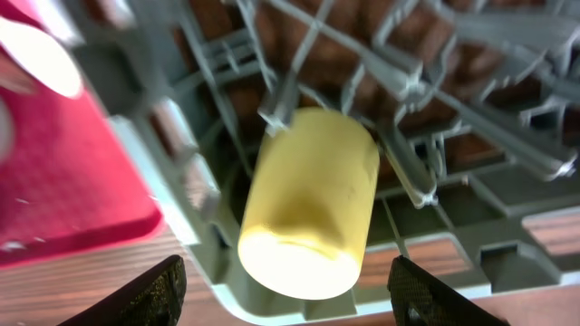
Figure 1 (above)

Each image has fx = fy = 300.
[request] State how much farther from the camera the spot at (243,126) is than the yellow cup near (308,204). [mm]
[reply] 78 mm
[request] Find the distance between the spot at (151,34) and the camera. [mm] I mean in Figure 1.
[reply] 161 mm
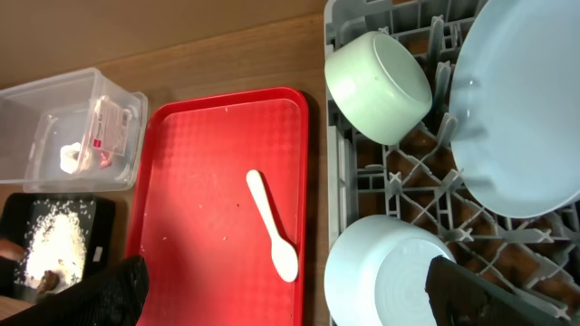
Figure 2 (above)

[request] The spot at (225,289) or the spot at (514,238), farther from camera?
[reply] the spot at (225,289)
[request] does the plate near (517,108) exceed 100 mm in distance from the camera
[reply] yes
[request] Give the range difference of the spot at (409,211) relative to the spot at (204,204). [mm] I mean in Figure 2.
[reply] -117 mm
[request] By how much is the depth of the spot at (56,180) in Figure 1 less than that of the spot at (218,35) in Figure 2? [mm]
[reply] 278 mm
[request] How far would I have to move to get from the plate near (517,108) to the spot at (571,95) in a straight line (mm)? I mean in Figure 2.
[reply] 47 mm
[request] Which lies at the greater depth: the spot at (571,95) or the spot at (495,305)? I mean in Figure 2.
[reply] the spot at (571,95)
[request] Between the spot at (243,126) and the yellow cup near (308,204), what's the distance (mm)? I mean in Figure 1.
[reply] 99 mm
